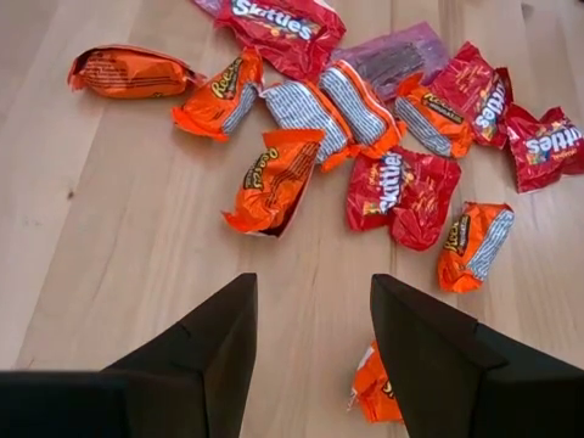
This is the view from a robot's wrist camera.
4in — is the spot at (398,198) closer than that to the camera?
no

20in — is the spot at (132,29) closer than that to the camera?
yes

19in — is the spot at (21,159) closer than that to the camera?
yes

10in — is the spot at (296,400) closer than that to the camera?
yes

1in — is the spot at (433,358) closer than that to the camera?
no

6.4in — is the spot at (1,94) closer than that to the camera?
no

